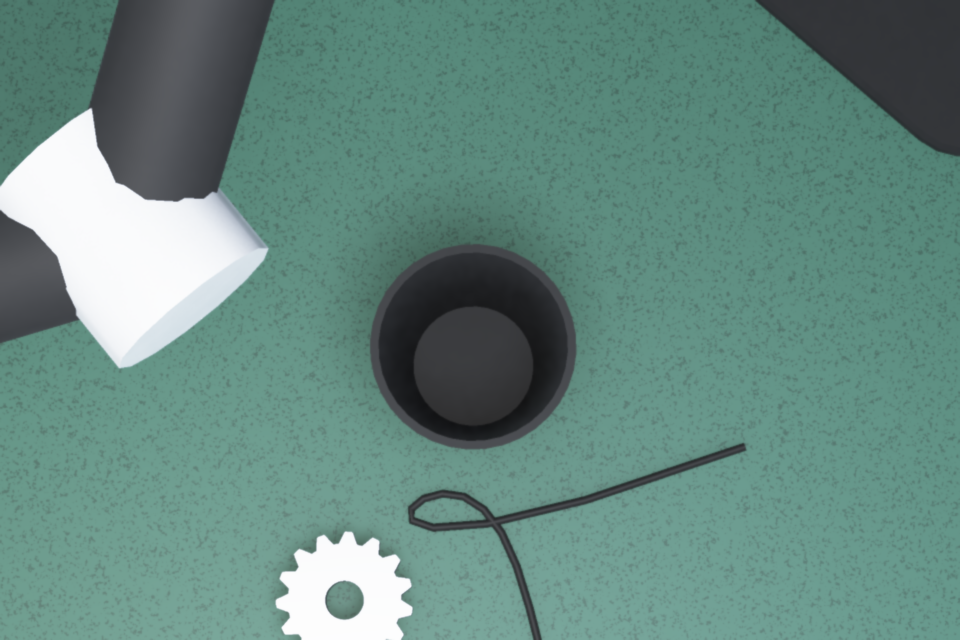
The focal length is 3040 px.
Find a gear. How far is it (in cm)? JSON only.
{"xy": [336, 571], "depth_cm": 110.6}
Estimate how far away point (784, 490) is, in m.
1.126
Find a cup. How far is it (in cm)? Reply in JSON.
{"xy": [473, 346], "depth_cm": 112.8}
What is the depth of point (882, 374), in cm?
113.1
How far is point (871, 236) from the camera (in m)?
1.137
